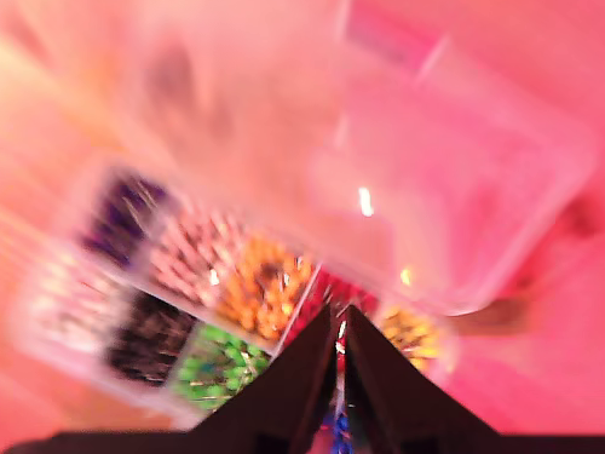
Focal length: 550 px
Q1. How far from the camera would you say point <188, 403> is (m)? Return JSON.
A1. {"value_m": 0.179}

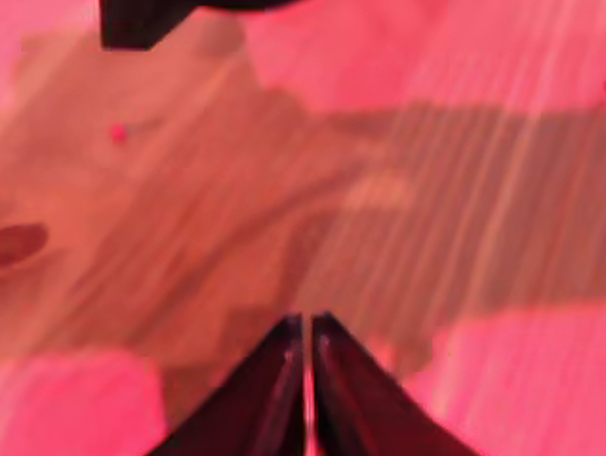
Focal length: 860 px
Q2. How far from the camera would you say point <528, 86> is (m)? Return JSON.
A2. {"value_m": 0.238}

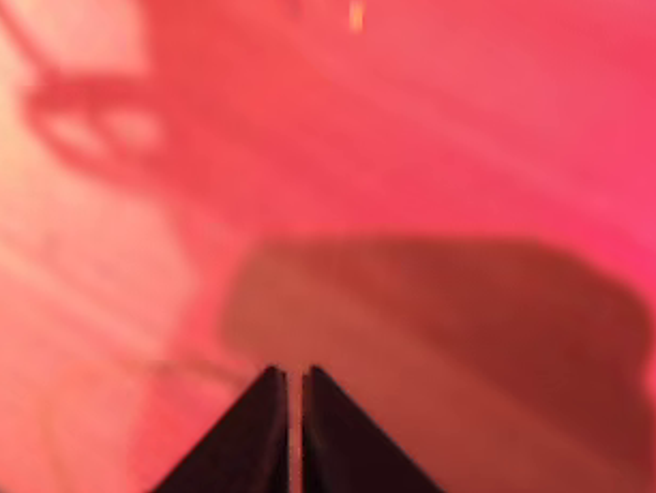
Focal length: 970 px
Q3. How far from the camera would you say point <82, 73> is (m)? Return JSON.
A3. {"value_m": 0.253}

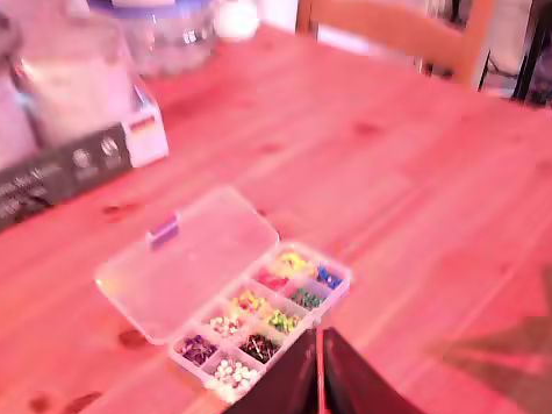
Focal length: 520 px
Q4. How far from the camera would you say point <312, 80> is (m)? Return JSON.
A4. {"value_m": 0.652}

